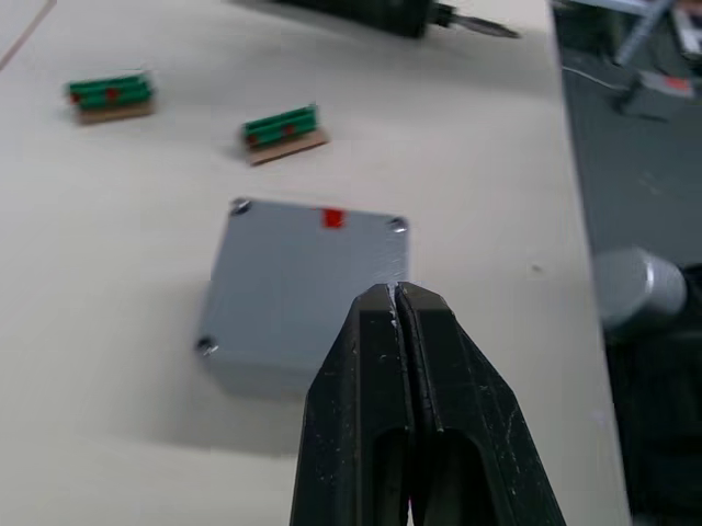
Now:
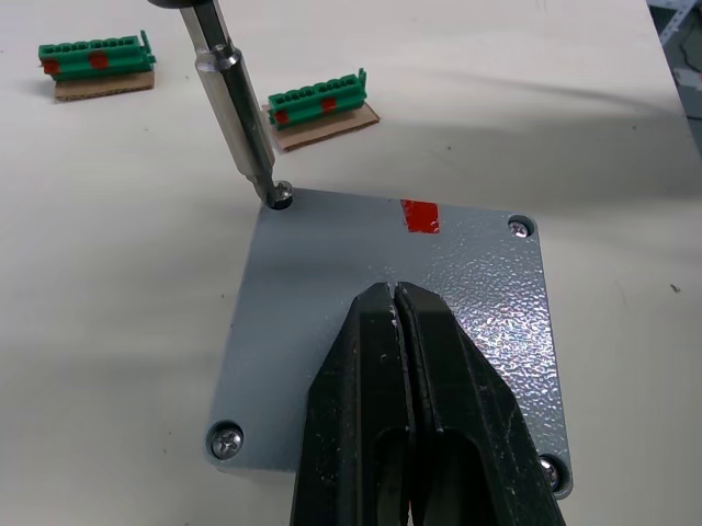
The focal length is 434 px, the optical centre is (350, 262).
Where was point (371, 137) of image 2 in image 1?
[320, 155]
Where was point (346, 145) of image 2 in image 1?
[300, 161]
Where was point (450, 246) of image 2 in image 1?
[345, 238]
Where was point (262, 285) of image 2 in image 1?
[225, 262]
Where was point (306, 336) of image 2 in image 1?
[250, 292]
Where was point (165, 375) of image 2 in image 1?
[163, 327]
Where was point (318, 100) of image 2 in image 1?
[280, 126]
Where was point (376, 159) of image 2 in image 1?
[323, 172]
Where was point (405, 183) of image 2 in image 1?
[343, 191]
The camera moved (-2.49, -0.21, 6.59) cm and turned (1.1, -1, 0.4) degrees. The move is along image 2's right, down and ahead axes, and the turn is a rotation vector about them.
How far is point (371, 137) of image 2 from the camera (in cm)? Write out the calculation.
Same point in image 1: (320, 155)
Lens distortion: small
With the camera's turn undone = (320, 155) rotated by (-1.1, 1, -0.4) degrees = (327, 164)
Disparity in x = 327 − 371 = -44 px
Pixels from centre = 327 − 350 = -23 px
Depth = (focal length × move right − pixels from centre × move ahead) / disparity = (434 × (-2.49) − (-23) × 6.59) / (-44) = (-1080.66 − (-151.57)) / (-44) = -929.09 / (-44) = 21.1 cm
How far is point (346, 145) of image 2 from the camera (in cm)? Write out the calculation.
Same point in image 1: (300, 161)
Lens distortion: small
With the camera's turn undone = (300, 161) rotated by (-1.1, 1, -0.4) degrees = (307, 170)
Disparity in x = 307 − 346 = -39 px
Pixels from centre = 307 − 350 = -43 px
Depth = (focal length × move right − pixels from centre × move ahead) / disparity = (434 × (-2.49) − (-43) × 6.59) / (-39) = (-1080.66 − (-283.37)) / (-39) = -797.29 / (-39) = 20.4 cm
